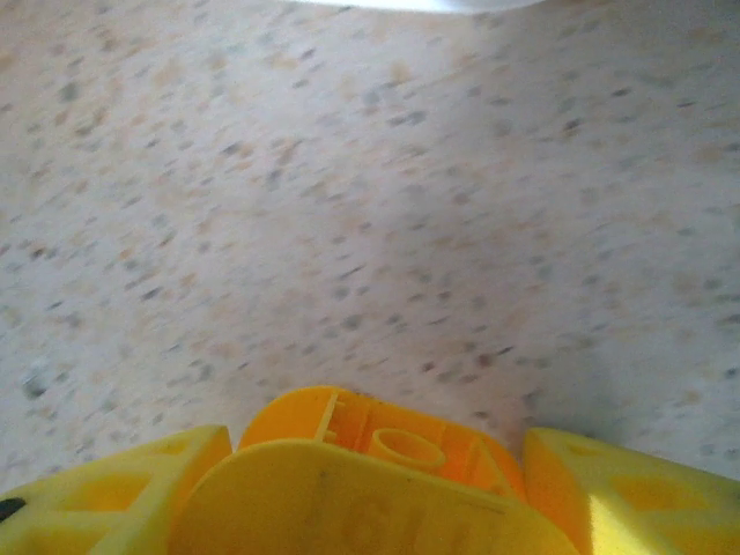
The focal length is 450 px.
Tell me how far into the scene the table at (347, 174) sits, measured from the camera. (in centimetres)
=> Roughly 9.7 centimetres.
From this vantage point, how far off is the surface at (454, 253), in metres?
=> Approximately 0.094 metres.
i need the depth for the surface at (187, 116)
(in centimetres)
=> Estimated at 10.1 centimetres.
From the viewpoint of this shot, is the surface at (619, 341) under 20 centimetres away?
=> Yes
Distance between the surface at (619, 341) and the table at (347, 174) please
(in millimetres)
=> About 65 millimetres, straight-line.
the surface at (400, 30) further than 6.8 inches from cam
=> No
